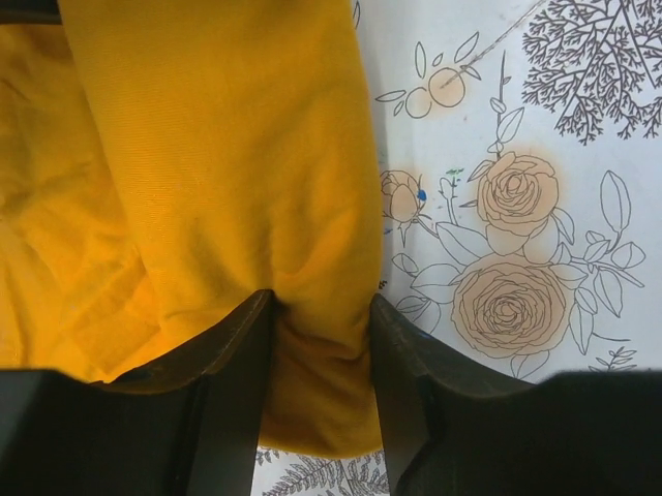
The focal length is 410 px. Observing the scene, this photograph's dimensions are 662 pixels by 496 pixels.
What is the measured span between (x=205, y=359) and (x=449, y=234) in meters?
0.096

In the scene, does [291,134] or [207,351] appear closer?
[207,351]

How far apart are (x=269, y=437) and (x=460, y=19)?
0.158 metres

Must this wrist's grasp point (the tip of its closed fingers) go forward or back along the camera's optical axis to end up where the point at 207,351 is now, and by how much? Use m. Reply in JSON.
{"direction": "back", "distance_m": 0.061}

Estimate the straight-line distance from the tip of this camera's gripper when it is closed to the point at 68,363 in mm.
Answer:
112

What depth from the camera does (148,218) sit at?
13.6cm

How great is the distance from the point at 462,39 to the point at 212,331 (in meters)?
0.118

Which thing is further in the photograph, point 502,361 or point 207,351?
point 502,361

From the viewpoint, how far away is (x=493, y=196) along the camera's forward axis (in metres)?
0.138

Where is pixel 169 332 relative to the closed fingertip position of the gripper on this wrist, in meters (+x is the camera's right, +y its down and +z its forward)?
(-0.056, 0.012, 0.001)

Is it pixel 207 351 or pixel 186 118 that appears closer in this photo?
pixel 207 351

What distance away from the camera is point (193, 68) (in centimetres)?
12.3

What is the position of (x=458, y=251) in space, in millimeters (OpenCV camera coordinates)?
(49, 0, 145)

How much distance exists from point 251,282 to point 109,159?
0.063 metres

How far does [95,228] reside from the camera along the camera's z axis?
0.157 meters

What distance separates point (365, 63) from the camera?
0.450 feet

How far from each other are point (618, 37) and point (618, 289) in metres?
0.080

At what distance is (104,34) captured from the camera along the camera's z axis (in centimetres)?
12.3

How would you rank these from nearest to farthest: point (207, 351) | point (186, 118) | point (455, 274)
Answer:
point (207, 351) → point (186, 118) → point (455, 274)

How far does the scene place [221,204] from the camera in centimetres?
13.2

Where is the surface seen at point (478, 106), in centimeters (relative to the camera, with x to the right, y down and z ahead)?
(5.1, -4.8, 13.3)

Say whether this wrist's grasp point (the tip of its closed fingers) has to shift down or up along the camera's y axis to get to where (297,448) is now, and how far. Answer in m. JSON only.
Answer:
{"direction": "down", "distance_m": 0.055}

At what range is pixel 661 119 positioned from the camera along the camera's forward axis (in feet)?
0.405

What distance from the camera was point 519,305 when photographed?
0.145 metres

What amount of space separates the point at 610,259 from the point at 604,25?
0.074 metres

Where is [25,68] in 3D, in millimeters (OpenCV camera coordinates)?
(-110, -68, 149)

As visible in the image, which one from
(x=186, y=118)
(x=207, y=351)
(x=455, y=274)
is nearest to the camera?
(x=207, y=351)
